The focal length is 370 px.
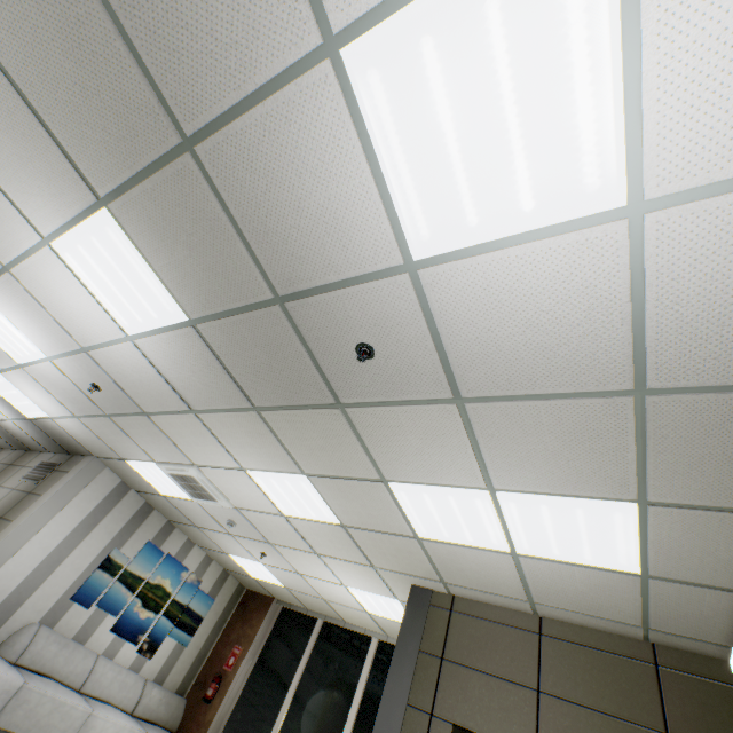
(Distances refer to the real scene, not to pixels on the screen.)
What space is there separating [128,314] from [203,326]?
0.86 meters

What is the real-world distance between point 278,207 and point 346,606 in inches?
282

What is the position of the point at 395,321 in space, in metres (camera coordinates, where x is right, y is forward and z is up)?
(0.18, 2.28, 0.28)

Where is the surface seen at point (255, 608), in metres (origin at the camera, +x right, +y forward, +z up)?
(-2.59, 8.59, -5.68)

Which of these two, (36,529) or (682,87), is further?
(36,529)

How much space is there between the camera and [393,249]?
1.98 m

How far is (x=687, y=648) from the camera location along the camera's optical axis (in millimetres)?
3428

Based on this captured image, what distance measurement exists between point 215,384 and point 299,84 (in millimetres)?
2637

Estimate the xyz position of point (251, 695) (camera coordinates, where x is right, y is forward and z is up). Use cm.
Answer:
(-230, 732, -658)

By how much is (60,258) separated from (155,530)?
20.4 feet

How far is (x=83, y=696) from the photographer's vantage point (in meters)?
5.79

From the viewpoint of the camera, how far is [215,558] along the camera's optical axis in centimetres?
826

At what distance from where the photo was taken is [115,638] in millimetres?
6664

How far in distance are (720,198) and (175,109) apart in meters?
2.51

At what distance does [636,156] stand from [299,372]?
2.37 meters

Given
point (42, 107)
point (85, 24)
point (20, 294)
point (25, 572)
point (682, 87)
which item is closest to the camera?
point (682, 87)

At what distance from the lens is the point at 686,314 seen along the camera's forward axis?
5.45ft

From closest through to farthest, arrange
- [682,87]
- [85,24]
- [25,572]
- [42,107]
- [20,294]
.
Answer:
[682,87], [85,24], [42,107], [20,294], [25,572]

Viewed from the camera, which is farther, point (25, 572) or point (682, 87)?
point (25, 572)

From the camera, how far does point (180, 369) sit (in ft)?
11.8

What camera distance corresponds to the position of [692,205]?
1.42m

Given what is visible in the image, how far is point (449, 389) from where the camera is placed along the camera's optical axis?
2.47 m
